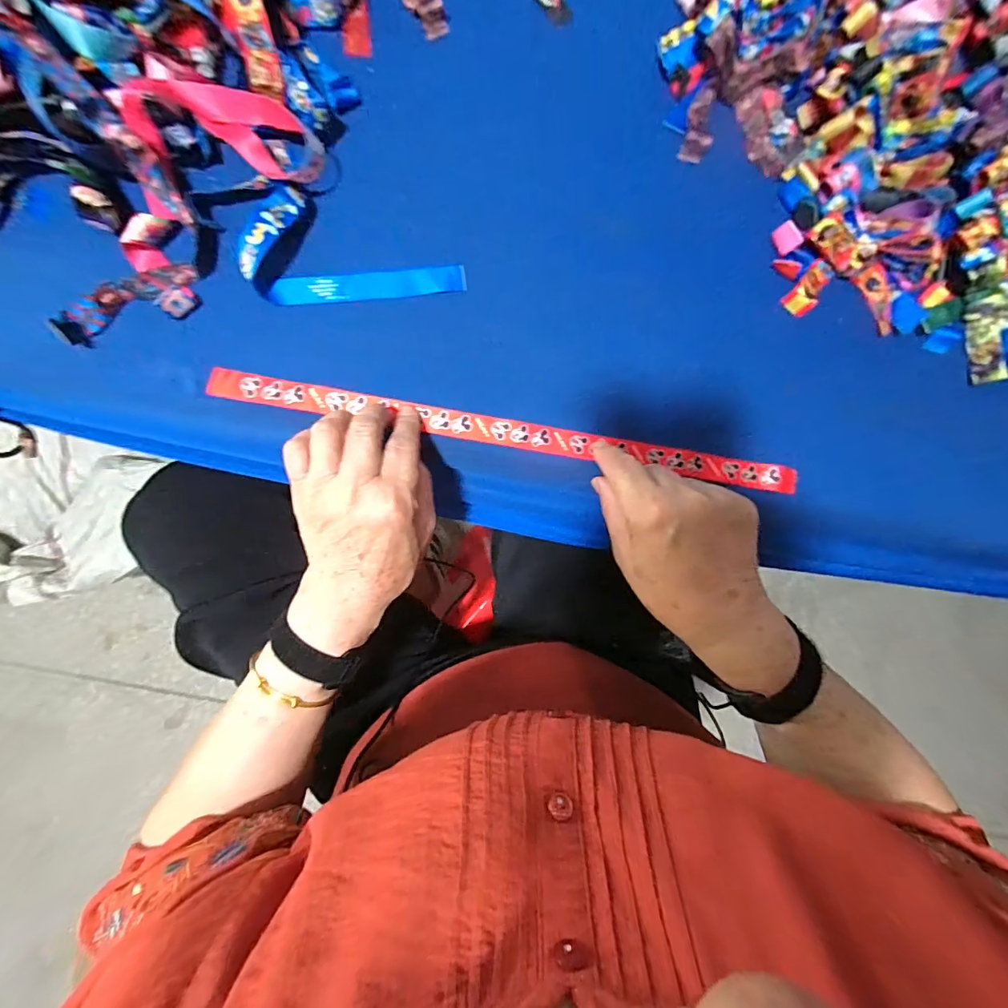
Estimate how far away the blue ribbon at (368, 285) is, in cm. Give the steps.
Endpoints: (265, 198), (464, 291)
Physical span ≈ 16.2 cm
Span in pixels = √((464 − 265)² + (291 − 198)²) = 220 px
Focal length ≈ 450 px
Distance = focal length × physical span ÷ span in pixels = 450 × 16.2 ÷ 220 = 33.1 cm
